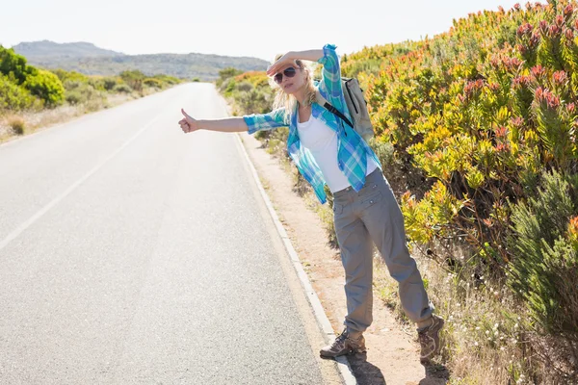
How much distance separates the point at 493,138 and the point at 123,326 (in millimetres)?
3801

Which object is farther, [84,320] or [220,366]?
[84,320]

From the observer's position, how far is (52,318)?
5586mm

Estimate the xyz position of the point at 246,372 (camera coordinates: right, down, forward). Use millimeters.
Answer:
(-327, 1372, 4516)

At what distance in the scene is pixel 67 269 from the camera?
23.0ft

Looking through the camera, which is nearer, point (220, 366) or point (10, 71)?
point (220, 366)

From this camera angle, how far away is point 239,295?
243 inches

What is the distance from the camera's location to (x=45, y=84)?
34.6m

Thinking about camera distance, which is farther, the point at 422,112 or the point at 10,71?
the point at 10,71

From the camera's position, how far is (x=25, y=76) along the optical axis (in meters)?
33.4

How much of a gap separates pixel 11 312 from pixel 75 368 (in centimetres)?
154

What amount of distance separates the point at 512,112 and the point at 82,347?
402cm

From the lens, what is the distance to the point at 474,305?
4867 millimetres

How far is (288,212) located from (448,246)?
172 inches

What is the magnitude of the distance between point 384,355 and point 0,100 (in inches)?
1056

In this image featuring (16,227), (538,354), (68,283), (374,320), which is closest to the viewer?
(538,354)

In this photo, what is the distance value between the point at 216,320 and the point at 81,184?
7783 millimetres

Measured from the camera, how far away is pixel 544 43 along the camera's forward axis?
4.77 meters

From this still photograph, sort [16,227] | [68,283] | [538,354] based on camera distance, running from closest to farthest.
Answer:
[538,354], [68,283], [16,227]

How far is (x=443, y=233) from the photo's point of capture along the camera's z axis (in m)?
5.41

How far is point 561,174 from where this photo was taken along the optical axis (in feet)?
12.8

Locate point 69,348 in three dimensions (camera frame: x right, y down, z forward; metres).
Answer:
(-1.83, 1.31, 4.94)

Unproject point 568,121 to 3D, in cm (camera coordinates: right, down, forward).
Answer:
(177, -45, 375)
